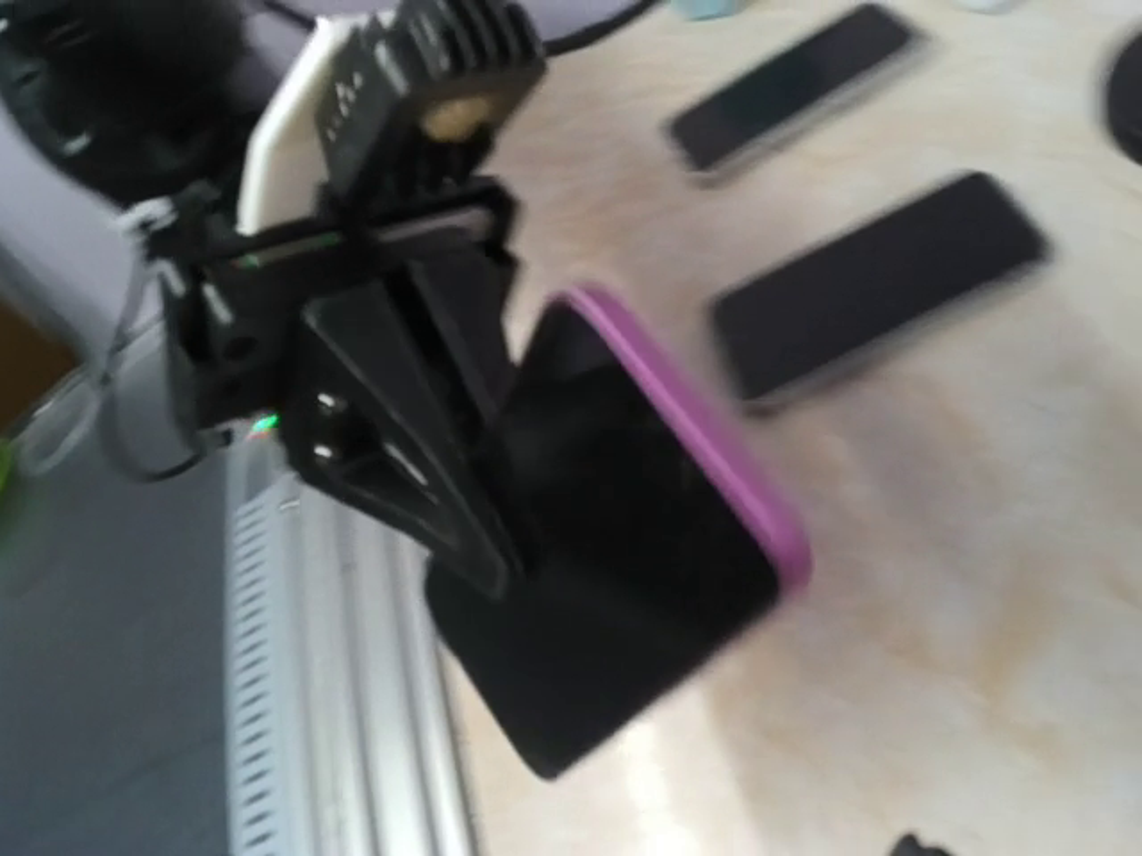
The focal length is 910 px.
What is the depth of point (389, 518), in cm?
23.2
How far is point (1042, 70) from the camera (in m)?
0.406
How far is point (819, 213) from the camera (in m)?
0.432
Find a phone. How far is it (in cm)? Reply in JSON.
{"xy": [807, 316], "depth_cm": 38.8}
